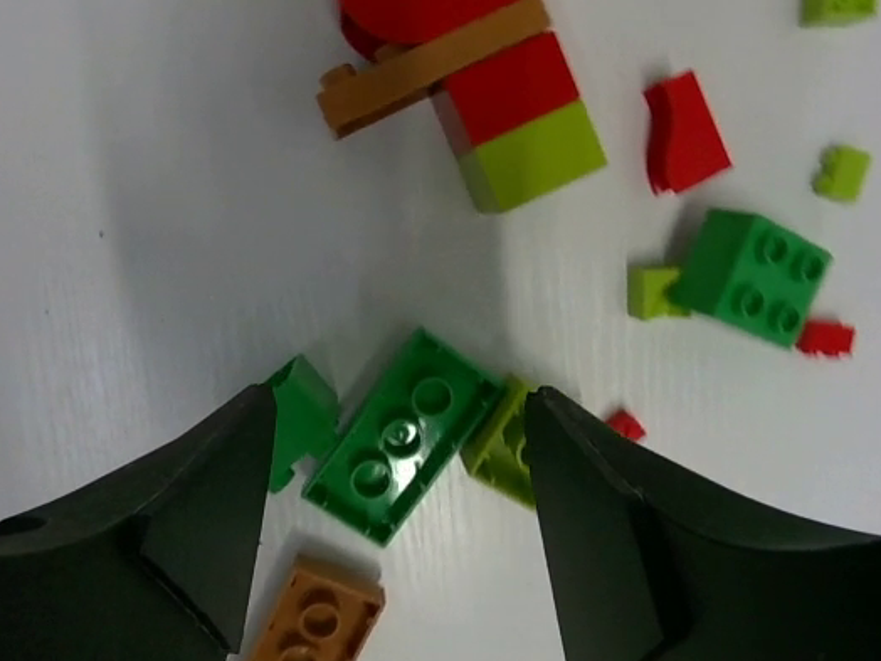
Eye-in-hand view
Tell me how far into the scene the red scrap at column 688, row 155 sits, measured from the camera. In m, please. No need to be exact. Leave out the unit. 0.19
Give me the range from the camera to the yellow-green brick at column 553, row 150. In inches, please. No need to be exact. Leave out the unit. 7
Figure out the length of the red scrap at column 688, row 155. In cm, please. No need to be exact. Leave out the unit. 3
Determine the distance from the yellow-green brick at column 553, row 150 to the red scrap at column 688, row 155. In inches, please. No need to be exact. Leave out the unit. 2
